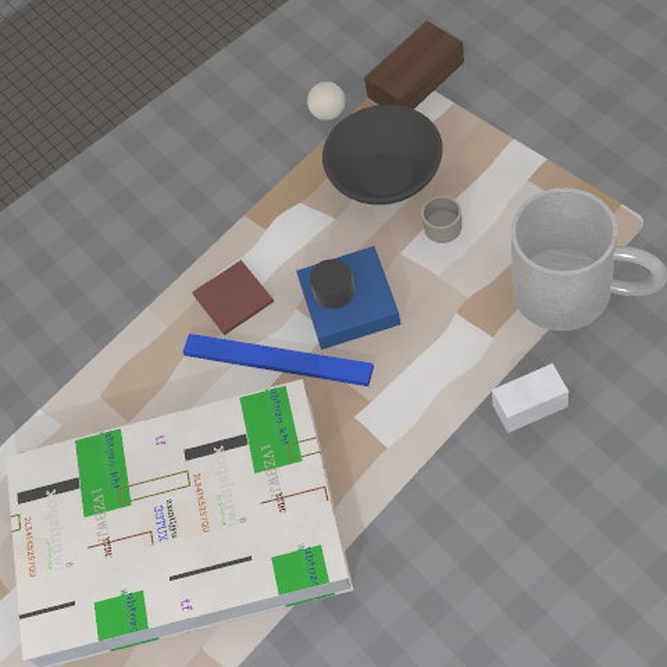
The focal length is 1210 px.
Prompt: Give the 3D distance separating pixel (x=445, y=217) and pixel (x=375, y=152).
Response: around 8.7 cm

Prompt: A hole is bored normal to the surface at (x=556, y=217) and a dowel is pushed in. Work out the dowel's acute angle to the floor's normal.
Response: around 90 degrees

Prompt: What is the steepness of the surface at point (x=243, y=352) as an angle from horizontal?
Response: around 0 degrees

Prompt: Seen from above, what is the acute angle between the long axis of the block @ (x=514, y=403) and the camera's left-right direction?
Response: around 22 degrees

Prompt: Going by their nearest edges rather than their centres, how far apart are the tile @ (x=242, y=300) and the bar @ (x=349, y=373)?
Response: around 0.6 cm

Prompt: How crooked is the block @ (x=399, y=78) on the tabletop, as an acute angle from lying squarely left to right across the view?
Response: around 46 degrees

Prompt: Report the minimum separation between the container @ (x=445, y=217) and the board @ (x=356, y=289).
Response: around 4.2 cm

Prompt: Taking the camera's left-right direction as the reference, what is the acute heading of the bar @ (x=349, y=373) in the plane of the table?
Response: around 14 degrees

